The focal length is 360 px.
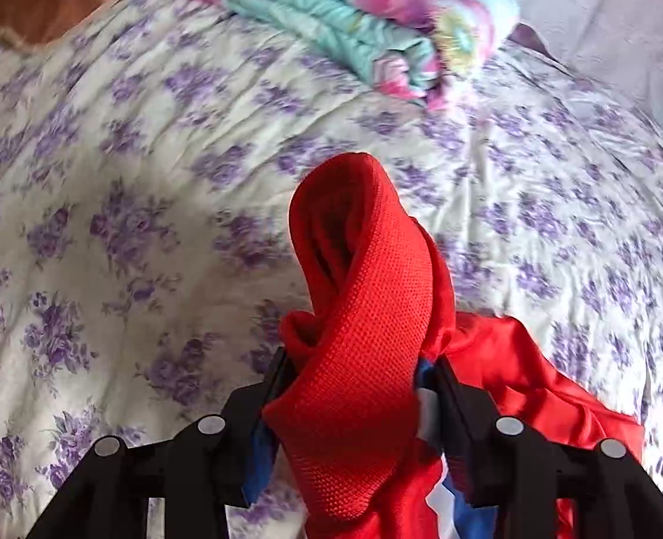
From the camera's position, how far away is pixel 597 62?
0.486 m

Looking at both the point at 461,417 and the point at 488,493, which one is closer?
the point at 488,493

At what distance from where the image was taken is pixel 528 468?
2.25 inches

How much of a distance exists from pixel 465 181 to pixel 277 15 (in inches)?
11.85

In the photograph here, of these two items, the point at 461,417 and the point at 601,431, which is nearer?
the point at 461,417

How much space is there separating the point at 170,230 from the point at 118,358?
90 millimetres

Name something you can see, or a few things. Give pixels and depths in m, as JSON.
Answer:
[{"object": "folded turquoise floral blanket", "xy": [362, 0], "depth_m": 0.315}, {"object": "flowered quilt", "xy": [69, 176], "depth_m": 0.215}, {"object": "red pants", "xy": [362, 294], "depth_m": 0.093}]

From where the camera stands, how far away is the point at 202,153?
0.257m

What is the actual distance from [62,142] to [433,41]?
0.364 meters

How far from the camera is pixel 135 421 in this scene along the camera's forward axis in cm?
16.6

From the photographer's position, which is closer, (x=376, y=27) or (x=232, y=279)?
(x=232, y=279)

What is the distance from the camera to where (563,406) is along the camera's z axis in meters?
0.221

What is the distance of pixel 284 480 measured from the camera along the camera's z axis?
175 mm

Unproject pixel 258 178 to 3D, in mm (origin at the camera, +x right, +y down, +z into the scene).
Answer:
(-55, -67, 260)

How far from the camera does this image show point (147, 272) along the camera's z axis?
20.6cm

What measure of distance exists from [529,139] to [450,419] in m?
0.487

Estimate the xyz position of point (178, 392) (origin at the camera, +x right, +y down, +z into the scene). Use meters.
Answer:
(-0.087, 0.068, 0.181)

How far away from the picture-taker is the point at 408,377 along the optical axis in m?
0.095
